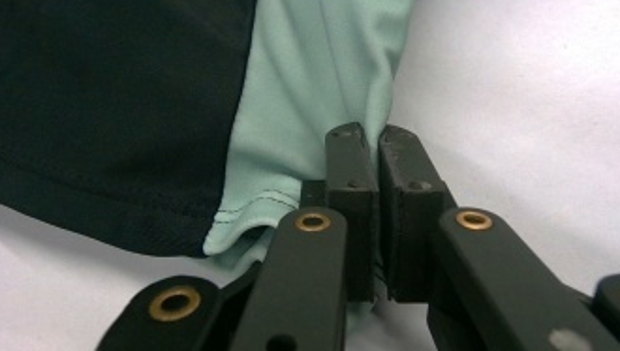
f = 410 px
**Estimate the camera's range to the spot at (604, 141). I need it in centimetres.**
10.3

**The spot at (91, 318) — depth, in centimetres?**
11.6

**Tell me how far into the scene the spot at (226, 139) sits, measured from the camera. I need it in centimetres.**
11.9

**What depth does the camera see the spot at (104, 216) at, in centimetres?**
11.6

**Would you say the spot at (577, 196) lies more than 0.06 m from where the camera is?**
yes

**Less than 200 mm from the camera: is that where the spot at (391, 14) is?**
yes

